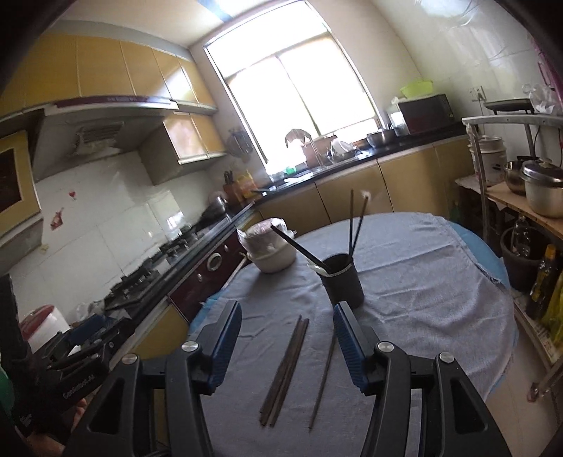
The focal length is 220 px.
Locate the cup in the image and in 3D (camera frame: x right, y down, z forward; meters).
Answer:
(343, 281), at (0.111, 0.065, 0.400)

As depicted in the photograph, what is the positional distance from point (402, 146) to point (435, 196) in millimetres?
397

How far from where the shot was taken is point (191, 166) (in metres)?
1.48

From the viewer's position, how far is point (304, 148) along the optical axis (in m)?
1.72

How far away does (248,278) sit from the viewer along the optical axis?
788 millimetres

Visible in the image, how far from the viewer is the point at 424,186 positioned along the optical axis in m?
1.14

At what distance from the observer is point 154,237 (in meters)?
1.24

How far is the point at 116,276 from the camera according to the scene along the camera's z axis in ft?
2.98

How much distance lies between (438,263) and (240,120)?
1935 millimetres

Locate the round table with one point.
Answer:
(486, 246)

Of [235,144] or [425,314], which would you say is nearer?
[425,314]

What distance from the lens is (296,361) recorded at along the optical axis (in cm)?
36.6

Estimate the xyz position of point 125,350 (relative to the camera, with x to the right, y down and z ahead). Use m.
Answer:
(-0.435, 0.280, 0.419)

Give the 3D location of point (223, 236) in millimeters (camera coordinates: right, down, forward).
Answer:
(-301, -57, 1017)

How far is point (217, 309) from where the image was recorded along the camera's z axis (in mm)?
673

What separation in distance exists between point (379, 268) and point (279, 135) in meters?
1.70

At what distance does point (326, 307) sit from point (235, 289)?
1.301ft

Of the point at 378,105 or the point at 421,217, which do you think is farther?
the point at 378,105
